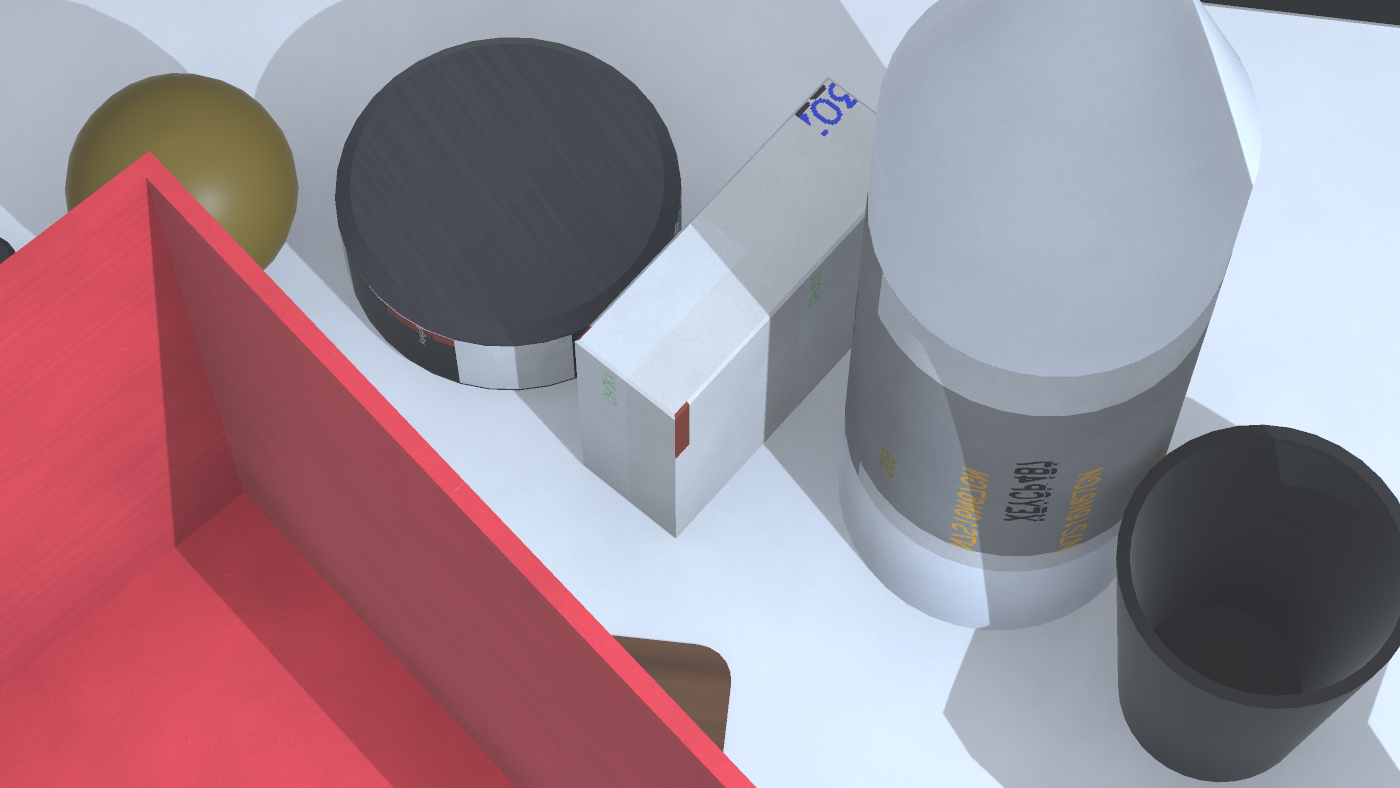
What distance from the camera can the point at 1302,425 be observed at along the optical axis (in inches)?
33.77

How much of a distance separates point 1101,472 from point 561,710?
0.13 m

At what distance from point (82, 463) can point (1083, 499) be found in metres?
0.22

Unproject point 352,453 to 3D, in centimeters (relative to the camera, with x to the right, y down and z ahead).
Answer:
(-7.2, 1.2, 71.1)

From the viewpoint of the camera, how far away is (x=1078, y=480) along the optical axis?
752mm

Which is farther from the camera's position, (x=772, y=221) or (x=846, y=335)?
(x=846, y=335)

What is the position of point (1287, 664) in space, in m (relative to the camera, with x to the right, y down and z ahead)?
(0.141, 0.065, 0.828)

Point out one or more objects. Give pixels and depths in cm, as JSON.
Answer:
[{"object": "can", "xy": [503, 207], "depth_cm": 84.2}, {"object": "box", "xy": [731, 317], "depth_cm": 78.7}]

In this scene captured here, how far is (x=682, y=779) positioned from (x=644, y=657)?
16.6cm

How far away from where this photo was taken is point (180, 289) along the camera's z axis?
740 millimetres

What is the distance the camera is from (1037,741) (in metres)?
0.82

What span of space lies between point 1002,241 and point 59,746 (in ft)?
0.94

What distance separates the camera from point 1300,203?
88.3 centimetres

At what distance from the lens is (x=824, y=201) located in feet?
2.62

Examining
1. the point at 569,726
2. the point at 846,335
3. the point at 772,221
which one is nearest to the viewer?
the point at 569,726

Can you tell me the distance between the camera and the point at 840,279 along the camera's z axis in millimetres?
816

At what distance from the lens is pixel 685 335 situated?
2.576 ft

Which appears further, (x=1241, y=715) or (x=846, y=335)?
(x=846, y=335)
